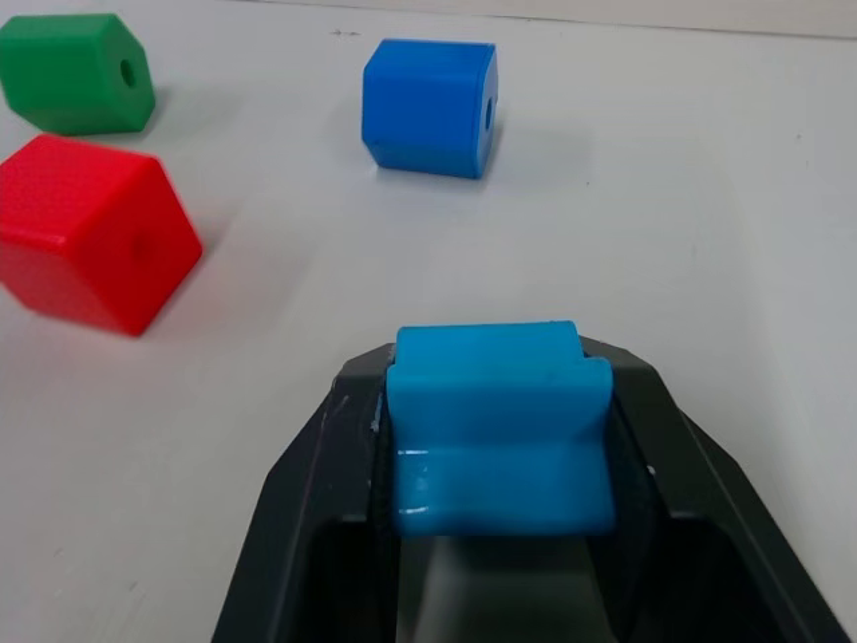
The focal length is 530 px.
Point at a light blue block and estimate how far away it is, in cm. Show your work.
Location: (500, 403)
Opposite edges: (394, 430), (604, 428)
Apparent span = √((604 - 394)² + (430 - 428)²) = 210 px
Actual span ≈ 2.8 cm
Depth = focal length · actual span / apparent span = 530 · 2.8 / 210 = 7.1 cm
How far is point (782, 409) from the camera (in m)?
0.104
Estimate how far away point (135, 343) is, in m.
0.120
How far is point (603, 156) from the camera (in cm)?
15.7
